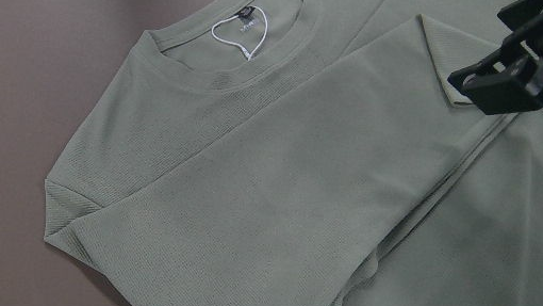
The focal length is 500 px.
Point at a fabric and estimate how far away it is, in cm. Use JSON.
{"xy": [241, 193], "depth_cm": 41.3}
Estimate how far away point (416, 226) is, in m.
0.412
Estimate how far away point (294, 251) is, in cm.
39.5
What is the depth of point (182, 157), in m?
0.422
